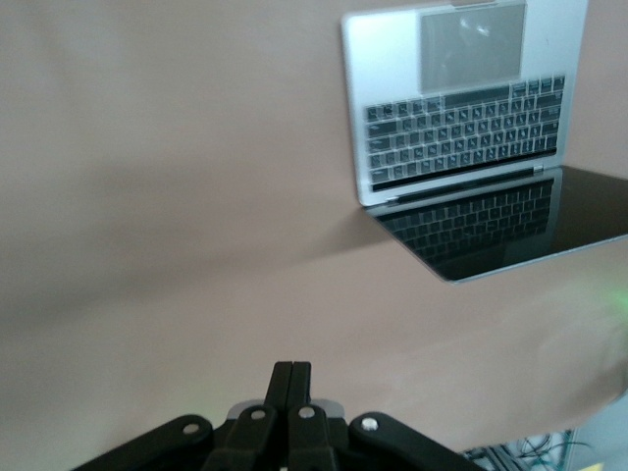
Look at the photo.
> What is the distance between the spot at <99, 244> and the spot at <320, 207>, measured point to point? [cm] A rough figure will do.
Looks like 26 cm.
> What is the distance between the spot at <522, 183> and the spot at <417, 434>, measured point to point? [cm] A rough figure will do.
Looks like 47 cm.
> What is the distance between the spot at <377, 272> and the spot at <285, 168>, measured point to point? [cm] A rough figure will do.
Looks like 20 cm.
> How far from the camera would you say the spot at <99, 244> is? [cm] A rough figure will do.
43 cm or so.
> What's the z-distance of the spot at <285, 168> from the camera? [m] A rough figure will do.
0.45 m from the camera.
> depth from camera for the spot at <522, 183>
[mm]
The spot at <522, 183> sits about 489 mm away.
